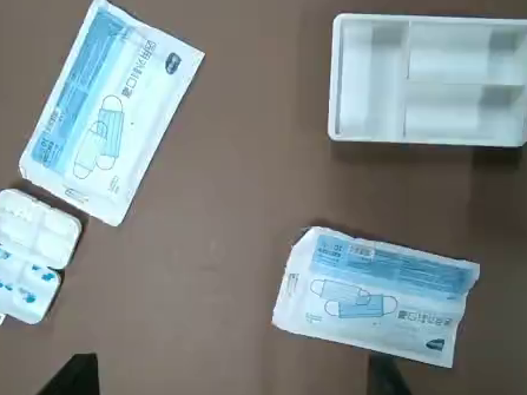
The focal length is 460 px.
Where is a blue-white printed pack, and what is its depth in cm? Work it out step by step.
Location: (125, 77)
Edges: (64, 199), (149, 26)
Size in pixels = √((149 - 64)² + (199 - 26)²) = 193 px
Real size ≈ 24.0 cm
Depth = focal length × real size / size in pixels = 460 × 24.0 / 193 = 57.2 cm
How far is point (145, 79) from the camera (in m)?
0.560
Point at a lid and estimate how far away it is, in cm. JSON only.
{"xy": [41, 234], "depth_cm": 58.7}
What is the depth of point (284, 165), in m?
0.579
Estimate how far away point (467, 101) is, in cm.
56.3
